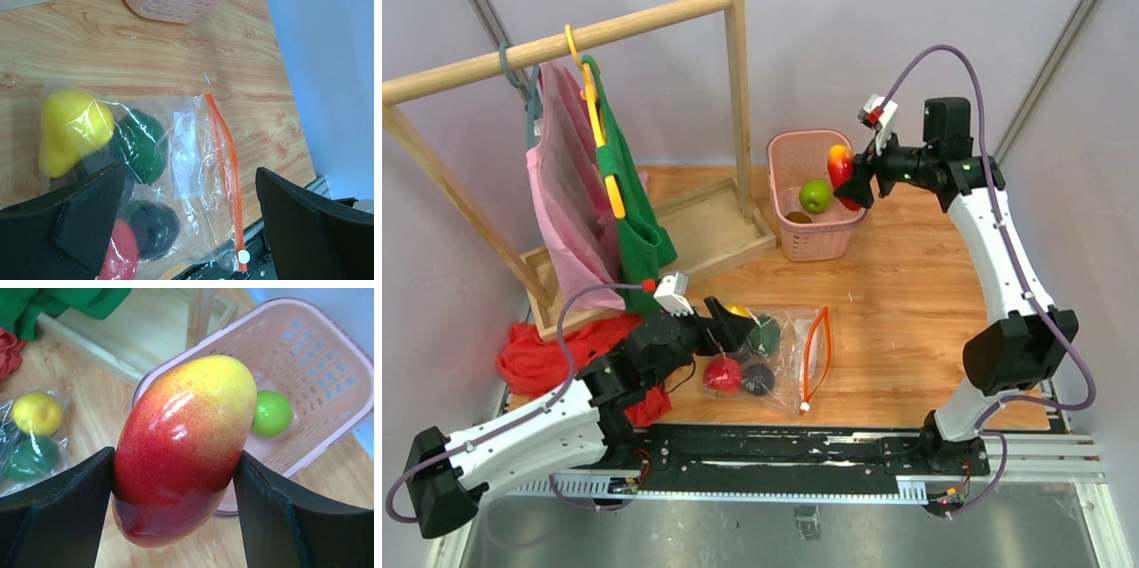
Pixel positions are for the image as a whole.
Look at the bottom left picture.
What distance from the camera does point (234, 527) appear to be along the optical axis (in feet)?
1.42

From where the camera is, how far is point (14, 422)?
408mm

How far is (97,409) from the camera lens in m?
0.48

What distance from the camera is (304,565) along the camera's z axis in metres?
0.07

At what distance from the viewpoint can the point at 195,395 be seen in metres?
0.10

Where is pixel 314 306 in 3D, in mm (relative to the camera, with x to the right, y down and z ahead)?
(173, -164, 341)

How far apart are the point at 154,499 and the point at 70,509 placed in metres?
0.04

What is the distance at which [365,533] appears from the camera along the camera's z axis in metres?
0.05

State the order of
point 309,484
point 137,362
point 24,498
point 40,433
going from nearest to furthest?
point 24,498 < point 40,433 < point 309,484 < point 137,362

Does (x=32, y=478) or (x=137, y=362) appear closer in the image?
(x=32, y=478)

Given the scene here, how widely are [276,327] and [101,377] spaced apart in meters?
0.33

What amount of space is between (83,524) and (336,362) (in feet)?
1.25

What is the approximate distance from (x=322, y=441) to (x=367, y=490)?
0.24 metres

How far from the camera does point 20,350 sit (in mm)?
502

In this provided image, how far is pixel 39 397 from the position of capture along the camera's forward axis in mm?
413

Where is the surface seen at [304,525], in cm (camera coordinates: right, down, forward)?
(2.9, 2.4, 6.3)

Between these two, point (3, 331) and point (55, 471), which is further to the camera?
point (3, 331)

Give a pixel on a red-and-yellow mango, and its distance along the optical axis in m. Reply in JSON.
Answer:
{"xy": [183, 442], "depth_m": 0.100}
